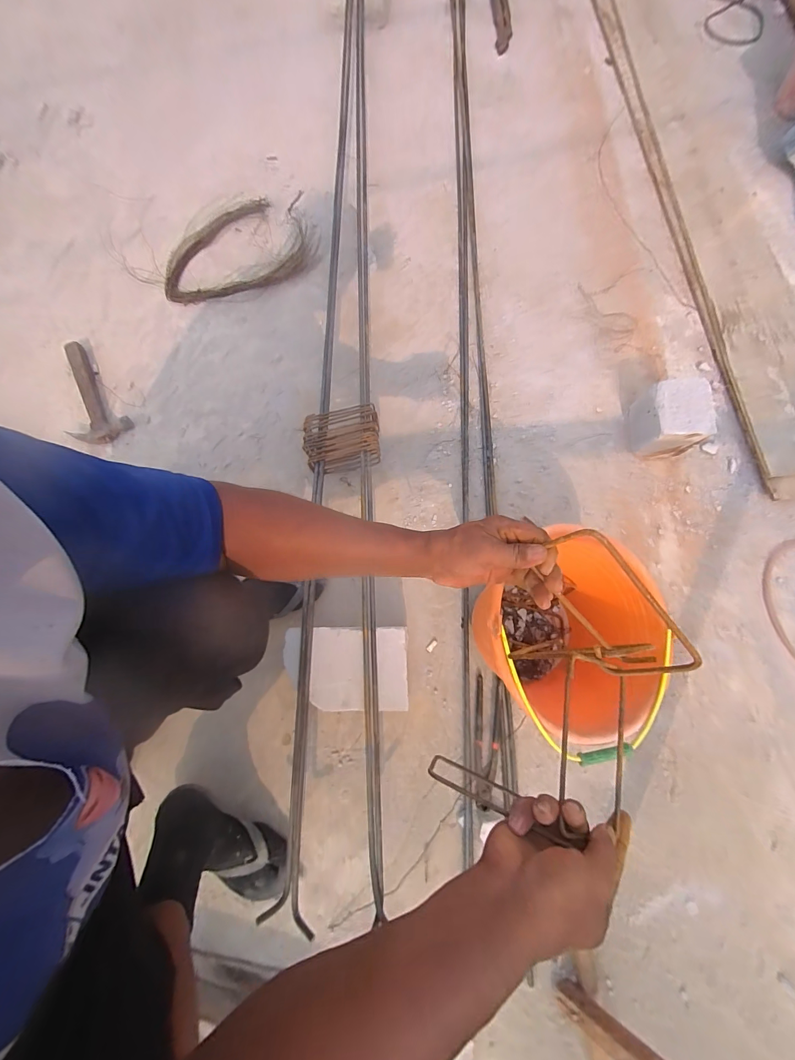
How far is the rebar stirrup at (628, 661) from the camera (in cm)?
32.9
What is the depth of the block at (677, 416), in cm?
83.3
